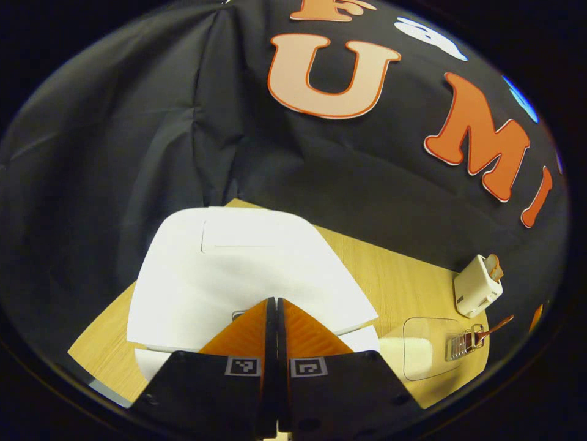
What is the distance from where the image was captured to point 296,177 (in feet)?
1.718

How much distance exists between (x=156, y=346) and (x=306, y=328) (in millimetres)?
120

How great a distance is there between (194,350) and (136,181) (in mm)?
589

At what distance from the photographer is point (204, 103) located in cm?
46.5

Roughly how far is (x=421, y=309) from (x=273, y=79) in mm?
795

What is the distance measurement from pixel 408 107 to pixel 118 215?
84.8 cm

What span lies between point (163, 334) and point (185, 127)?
63.6 centimetres

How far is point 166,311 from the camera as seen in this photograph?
0.412ft

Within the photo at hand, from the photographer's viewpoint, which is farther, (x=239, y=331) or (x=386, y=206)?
(x=386, y=206)

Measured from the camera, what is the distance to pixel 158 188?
0.523m

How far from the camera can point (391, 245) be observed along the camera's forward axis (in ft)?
1.914

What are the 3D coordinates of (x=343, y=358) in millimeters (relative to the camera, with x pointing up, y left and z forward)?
(-68, -24, 64)

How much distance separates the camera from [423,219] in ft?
1.560

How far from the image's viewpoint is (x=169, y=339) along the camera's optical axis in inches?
4.07

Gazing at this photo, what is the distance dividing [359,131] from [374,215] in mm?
264

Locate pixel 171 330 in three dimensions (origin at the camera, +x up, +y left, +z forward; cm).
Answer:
(-10.2, 9.6, 11.2)

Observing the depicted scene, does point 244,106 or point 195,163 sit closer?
point 244,106

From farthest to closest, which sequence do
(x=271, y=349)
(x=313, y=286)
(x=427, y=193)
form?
(x=427, y=193), (x=313, y=286), (x=271, y=349)

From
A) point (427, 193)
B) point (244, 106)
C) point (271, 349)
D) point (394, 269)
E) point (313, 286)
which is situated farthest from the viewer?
point (394, 269)

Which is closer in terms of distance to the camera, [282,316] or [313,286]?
[282,316]

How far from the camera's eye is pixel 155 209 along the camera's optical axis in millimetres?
545

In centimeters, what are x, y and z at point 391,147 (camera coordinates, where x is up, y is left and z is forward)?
(18.6, -22.7, 38.1)

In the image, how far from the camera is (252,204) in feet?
2.094
